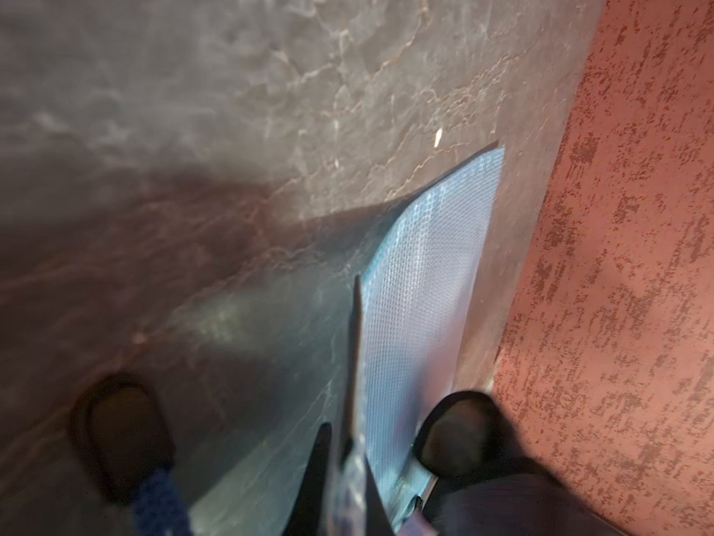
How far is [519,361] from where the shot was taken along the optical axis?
26.32 inches

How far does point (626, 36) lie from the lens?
1.422 feet

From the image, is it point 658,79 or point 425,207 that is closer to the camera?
point 425,207

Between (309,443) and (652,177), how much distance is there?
59.8cm

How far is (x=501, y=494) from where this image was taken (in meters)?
0.178

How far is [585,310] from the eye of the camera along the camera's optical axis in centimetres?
56.8

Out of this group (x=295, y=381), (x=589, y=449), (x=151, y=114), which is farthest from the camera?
(x=589, y=449)

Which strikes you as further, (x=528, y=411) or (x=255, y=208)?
(x=528, y=411)

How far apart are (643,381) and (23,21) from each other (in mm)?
772

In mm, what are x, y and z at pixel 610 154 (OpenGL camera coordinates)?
(385, 162, -482)

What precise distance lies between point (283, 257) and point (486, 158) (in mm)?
158

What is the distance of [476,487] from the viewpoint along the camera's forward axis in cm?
18.7

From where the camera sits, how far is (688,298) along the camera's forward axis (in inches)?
19.08

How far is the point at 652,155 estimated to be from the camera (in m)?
0.457

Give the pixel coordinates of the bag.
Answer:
(422, 301)

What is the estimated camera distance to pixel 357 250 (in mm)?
103

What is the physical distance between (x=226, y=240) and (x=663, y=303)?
67.5 centimetres

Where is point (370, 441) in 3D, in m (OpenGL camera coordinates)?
(0.007, -0.086, -0.161)
